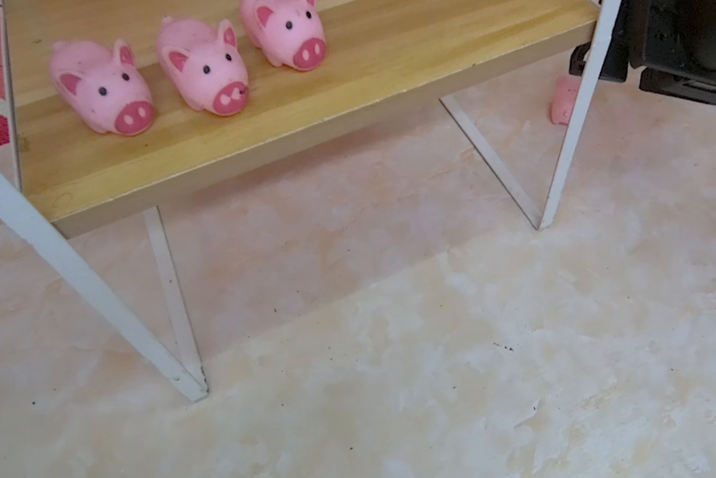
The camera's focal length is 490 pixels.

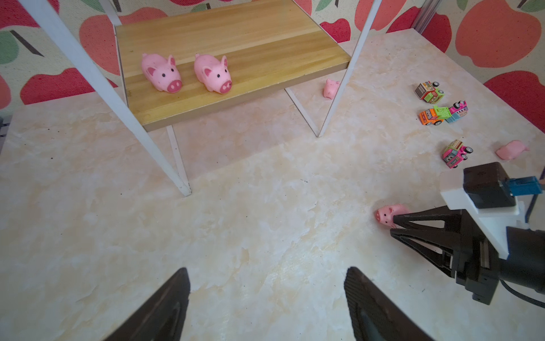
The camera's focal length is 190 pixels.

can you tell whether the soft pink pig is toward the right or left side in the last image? left
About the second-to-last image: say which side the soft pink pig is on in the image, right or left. left
